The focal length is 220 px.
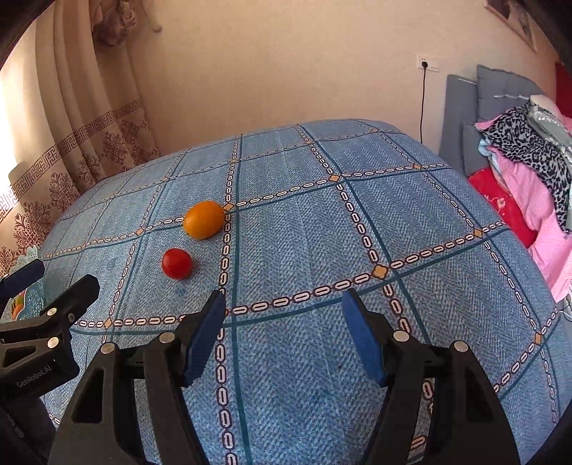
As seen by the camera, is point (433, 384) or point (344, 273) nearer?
point (433, 384)

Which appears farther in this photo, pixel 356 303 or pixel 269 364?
pixel 269 364

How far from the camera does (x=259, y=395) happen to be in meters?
0.110

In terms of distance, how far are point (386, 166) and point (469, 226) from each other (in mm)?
133

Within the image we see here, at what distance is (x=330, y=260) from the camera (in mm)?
174

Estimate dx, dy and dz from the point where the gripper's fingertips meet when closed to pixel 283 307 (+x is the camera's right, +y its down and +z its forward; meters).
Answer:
(-0.001, 0.015, 0.024)

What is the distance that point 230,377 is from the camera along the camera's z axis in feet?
0.394

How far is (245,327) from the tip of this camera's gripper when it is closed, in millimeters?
43

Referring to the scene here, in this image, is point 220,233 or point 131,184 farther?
point 131,184

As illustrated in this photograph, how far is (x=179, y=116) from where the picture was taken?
0.875 m

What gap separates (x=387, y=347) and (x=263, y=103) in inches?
42.48

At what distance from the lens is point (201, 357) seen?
75mm

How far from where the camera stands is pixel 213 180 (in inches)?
11.61

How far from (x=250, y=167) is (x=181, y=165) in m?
0.160

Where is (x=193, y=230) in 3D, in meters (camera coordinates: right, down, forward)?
(-0.087, -0.005, 0.201)

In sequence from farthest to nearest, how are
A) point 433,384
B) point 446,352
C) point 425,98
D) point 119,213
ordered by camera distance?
point 425,98
point 119,213
point 433,384
point 446,352

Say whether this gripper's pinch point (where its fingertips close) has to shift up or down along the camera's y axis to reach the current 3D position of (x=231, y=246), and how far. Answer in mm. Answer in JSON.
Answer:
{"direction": "up", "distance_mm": 26}

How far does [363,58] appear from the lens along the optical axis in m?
0.763

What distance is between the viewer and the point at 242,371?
0.122 metres

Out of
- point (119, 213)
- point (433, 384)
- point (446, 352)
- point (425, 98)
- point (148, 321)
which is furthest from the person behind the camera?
point (425, 98)

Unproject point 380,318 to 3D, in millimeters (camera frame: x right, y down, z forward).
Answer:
(42, 36, 85)

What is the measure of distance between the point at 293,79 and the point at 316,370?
108.2cm

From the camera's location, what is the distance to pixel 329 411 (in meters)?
0.097

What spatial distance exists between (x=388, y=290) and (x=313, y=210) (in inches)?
4.26

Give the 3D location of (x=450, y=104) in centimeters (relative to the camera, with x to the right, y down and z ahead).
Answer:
(99.4, -78.3, 85.4)

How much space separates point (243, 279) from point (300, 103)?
3.313 ft

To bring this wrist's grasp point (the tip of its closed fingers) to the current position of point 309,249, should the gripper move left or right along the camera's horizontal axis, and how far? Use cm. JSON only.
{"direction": "right", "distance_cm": 2.0}
